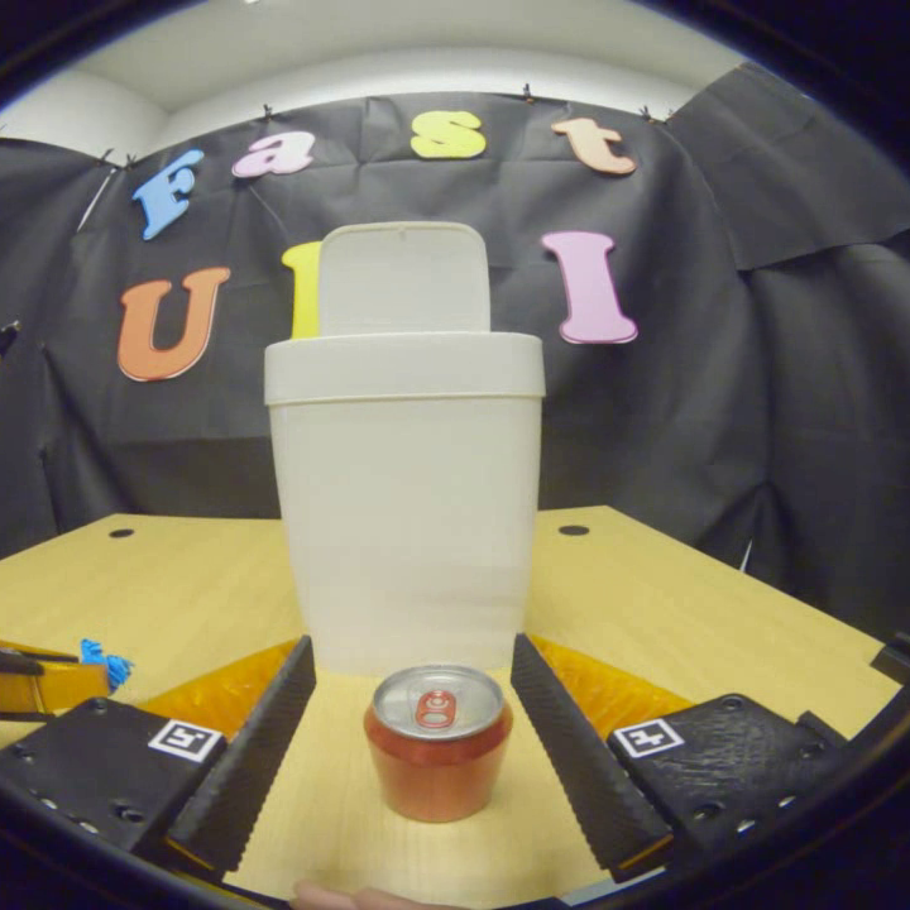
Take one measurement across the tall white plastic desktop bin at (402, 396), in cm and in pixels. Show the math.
Physical span ~ 18.0 cm
Edge pixels: (274, 456), (539, 439)
Apparent span = sqrt((539 - 274)**2 + (456 - 439)**2) = 266 px
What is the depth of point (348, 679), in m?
0.299
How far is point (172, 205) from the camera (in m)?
0.701
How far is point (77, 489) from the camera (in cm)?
78.1
